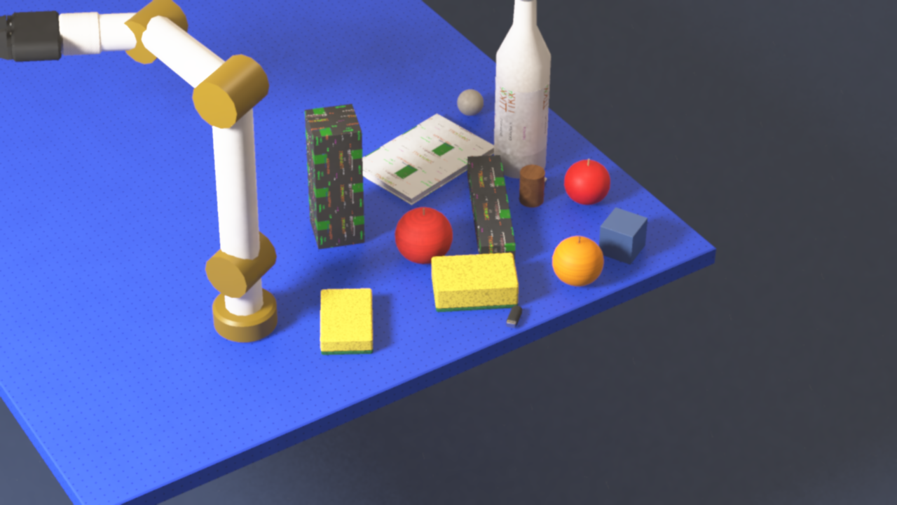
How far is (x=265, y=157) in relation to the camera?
287.9cm

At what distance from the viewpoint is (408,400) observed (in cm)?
342.2

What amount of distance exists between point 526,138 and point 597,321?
33.67 inches

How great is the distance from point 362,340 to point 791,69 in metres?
1.972

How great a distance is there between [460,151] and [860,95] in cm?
155.7

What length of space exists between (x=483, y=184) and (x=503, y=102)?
11.9 cm

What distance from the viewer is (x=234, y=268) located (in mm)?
2484

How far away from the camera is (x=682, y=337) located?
11.669 feet

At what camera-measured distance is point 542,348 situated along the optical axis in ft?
11.582

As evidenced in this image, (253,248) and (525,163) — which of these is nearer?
(253,248)

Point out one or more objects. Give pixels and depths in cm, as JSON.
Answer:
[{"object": "box", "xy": [335, 175], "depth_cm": 264.0}, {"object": "sponge", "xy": [346, 322], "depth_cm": 255.5}]

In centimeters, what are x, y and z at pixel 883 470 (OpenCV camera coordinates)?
(73.0, 36.6, 329.6)

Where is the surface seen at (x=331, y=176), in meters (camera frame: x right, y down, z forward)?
(-0.157, -0.102, 2.639)

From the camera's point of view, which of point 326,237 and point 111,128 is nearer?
point 326,237

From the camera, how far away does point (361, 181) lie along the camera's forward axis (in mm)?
2656

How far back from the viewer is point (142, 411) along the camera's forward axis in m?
2.460

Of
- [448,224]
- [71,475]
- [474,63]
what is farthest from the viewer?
[474,63]

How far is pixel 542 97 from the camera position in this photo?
9.080 feet
